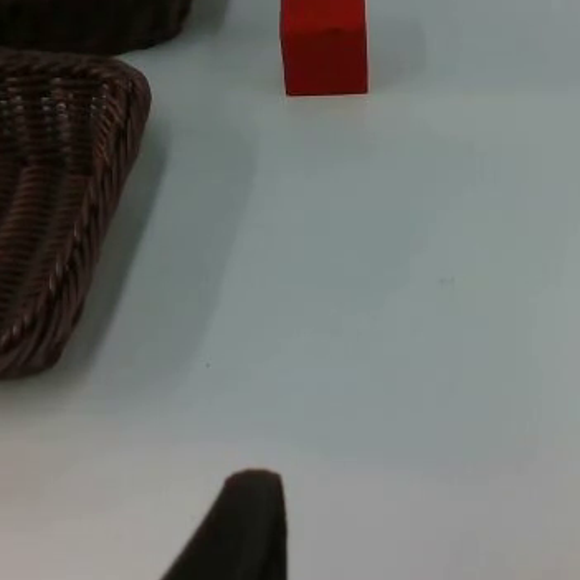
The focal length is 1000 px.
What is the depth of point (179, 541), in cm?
41.8
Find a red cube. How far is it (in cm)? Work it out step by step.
Location: (323, 35)
Edges: (280, 34), (367, 34)
Span in pixels = 367 − 280 = 87 px
Real span ≈ 4.8 cm
Depth = focal length × real span / span in pixels = 1000 × 4.8 / 87 = 55.2 cm
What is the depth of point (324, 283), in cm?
50.2
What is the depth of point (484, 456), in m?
0.436
